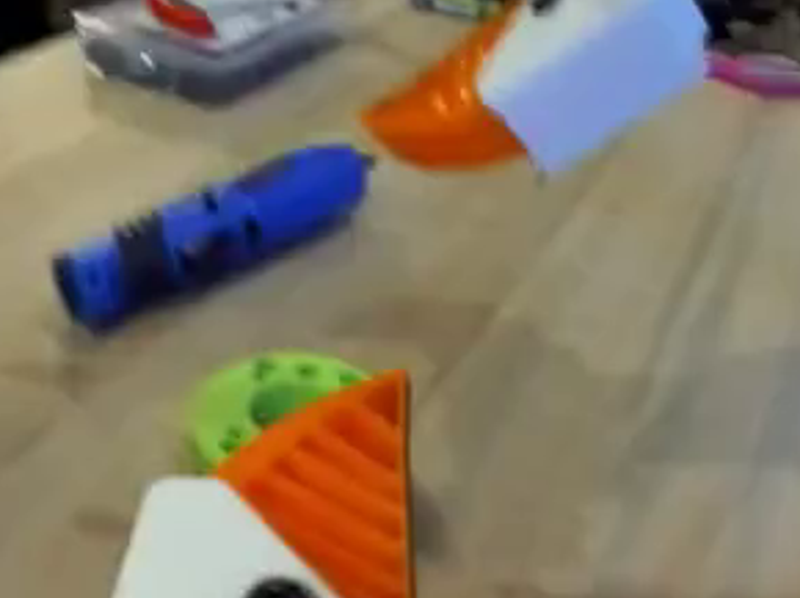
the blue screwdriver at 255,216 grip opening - 4.6 cm
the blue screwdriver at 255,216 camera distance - 53.8 cm
